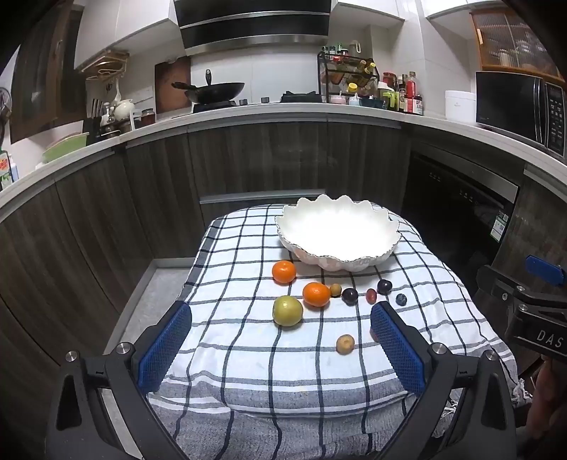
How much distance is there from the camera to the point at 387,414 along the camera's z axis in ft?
0.659

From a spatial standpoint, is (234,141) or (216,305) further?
(234,141)

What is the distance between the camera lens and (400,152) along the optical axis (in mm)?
850

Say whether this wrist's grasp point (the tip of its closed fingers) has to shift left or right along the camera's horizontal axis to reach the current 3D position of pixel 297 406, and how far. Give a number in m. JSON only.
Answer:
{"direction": "right", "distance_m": 0.021}

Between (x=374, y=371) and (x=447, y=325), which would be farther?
(x=447, y=325)

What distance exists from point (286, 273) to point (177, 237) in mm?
875

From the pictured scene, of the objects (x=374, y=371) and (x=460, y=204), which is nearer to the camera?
(x=374, y=371)

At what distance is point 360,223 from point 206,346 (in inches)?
18.08

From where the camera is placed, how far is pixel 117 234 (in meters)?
0.800

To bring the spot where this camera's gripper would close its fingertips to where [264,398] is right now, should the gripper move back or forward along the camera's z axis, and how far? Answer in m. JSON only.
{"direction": "forward", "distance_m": 0.089}

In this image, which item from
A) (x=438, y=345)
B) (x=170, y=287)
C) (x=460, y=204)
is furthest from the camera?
(x=170, y=287)

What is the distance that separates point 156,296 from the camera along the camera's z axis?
0.992 metres

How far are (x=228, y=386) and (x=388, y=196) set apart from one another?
3.426 ft

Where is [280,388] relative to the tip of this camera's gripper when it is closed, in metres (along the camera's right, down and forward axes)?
(0.000, 0.154, 0.101)

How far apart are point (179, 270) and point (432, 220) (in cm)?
130.3

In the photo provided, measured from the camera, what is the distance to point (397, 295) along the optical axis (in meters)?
0.338

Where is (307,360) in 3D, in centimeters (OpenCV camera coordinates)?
(3.6, 16.5, 26.6)

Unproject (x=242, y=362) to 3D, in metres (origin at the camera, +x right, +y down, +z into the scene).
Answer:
(-0.053, 0.169, 0.265)

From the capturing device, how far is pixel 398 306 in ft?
1.086

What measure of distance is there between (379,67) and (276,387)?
1.581 metres

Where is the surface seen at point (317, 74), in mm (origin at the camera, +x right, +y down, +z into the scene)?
(233, -1065, 1080)

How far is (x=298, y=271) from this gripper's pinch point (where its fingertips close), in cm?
30.6

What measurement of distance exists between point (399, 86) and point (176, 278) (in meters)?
1.647

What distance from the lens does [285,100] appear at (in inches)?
35.35

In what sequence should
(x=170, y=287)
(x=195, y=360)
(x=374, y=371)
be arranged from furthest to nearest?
(x=170, y=287)
(x=195, y=360)
(x=374, y=371)

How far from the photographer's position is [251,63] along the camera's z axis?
102.5cm

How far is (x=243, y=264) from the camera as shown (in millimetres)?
453
